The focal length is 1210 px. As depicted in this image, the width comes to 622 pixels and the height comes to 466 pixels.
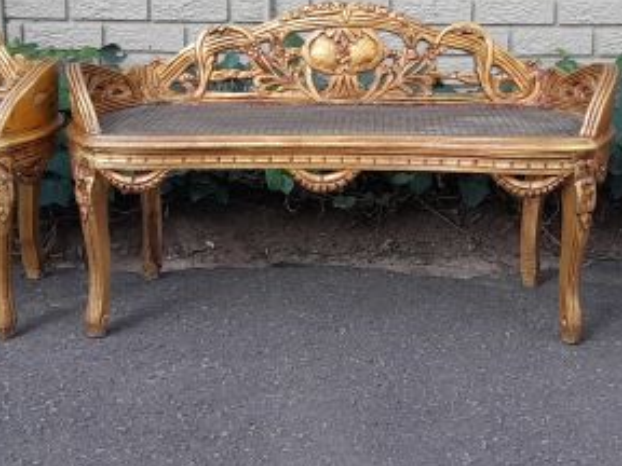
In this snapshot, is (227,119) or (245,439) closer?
(245,439)

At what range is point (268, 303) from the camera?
4.14 meters

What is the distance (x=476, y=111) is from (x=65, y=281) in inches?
62.6

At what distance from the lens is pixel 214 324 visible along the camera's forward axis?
3937mm

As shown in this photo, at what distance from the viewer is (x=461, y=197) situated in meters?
4.66

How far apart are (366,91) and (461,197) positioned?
0.72 meters

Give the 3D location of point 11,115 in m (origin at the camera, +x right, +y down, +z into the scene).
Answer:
(-0.89, -0.35, 3.62)

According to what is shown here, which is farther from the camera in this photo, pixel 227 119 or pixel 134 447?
pixel 227 119

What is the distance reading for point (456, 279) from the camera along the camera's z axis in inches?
173

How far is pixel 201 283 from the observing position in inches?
171

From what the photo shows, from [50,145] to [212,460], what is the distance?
1389 millimetres

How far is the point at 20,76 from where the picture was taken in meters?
3.75

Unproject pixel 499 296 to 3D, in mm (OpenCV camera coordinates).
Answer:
(661, 221, 4209)

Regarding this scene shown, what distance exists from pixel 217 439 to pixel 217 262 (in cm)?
154

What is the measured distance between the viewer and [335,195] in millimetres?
4623

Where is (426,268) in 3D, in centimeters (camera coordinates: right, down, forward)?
(44, 13, 454)

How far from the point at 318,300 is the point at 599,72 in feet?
4.00

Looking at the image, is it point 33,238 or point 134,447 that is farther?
point 33,238

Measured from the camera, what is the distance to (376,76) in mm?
4176

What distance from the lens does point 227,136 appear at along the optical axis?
142 inches

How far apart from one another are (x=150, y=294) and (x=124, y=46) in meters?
1.40
